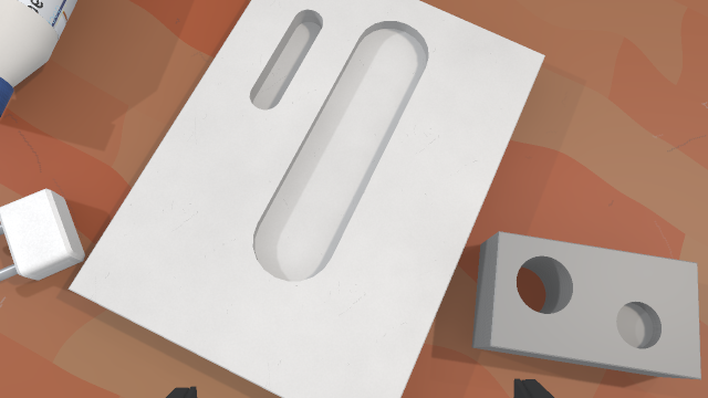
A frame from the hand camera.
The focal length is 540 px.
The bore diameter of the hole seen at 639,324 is 18 mm.
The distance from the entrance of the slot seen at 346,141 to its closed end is 6 mm.
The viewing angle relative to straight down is 16°.
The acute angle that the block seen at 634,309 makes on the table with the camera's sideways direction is 9°.
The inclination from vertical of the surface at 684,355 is 90°.
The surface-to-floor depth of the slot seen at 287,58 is 10 mm.
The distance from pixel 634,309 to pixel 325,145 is 147 mm.
